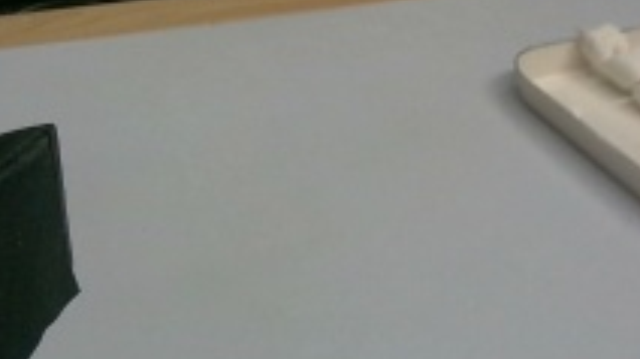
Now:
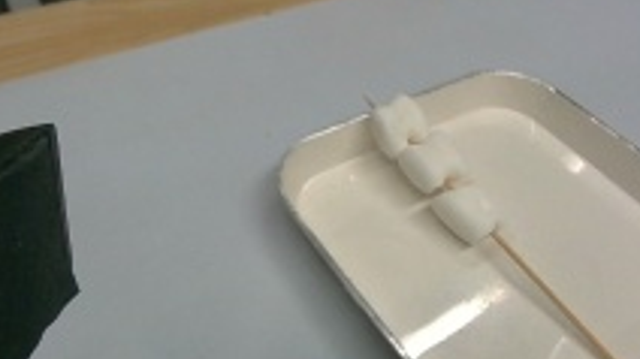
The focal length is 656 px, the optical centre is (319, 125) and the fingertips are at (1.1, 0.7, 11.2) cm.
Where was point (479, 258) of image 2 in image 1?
out of view
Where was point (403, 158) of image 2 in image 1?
[609, 64]
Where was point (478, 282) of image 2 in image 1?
out of view
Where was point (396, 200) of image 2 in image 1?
[603, 95]
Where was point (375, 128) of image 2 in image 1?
[585, 45]
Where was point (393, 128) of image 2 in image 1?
[602, 41]
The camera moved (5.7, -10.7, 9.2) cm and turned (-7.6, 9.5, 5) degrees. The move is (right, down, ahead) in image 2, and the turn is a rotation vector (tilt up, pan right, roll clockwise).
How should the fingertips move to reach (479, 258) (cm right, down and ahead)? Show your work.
In image 1: out of view, so can't triangulate
Depth ≈ 25.8 cm
Right of the camera = (x - centre x) * depth / focal length = (479 - 319) * 25.8 / 656 = 6.3 cm
Down from the camera = (y - centre y) * depth / focal length = (258 - 125) * 25.8 / 656 = 5.2 cm
Offset = (right, down, depth) - fingertips = (6.3, 5.2, 25.8) - (1.1, 0.7, 11.2) = (5.2, 4.5, 14.6) cm
Is that point where the fingertips would close? no
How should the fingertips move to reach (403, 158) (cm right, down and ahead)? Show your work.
In image 1: (609, 64)
Lens distortion: small
With the camera's turn undone = (609, 64) rotated by (7.6, -9.5, -5) degrees = (482, -39)
Disparity in y = -39 - 158 = -197 px
Pixels from centre = -39 - 125 = -164 px
Depth = (focal length * move down - pixels from centre * move ahead) / disparity = (656 * (-10.7) - (-164) * 9.2) / (-197) = (-7019.2 - (-1508.8)) / (-197) = -5510.4 / (-197) = 28.0 cm
Right of the camera = (x - centre x) * depth / focal length = (403 - 319) * 28.0 / 656 = 3.6 cm
Down from the camera = (y - centre y) * depth / focal length = (158 - 125) * 28.0 / 656 = 1.4 cm
Offset = (right, down, depth) - fingertips = (3.6, 1.4, 28.0) - (1.1, 0.7, 11.2) = (2.5, 0.7, 16.8) cm
Is that point where the fingertips would close? no
